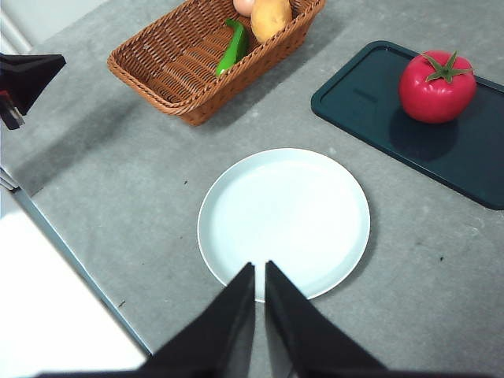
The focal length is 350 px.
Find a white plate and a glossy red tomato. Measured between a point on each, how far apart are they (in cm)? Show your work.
White plate: at (286, 206), depth: about 40.4 cm
Glossy red tomato: at (438, 83), depth: about 38.3 cm
Offset across the image: about 21.0 cm
Depth offset = 40.4 - 38.3 = 2.1 cm
Distance = sqrt(offset across the image^2 + depth offset^2) = sqrt(21.0^2 + 2.1^2) = 21.1 cm
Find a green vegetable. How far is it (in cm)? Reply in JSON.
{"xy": [235, 51], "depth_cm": 51.8}
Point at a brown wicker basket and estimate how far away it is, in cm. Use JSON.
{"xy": [167, 62], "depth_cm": 57.3}
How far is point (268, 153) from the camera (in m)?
0.433
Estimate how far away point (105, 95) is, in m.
0.574
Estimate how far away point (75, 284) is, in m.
0.402
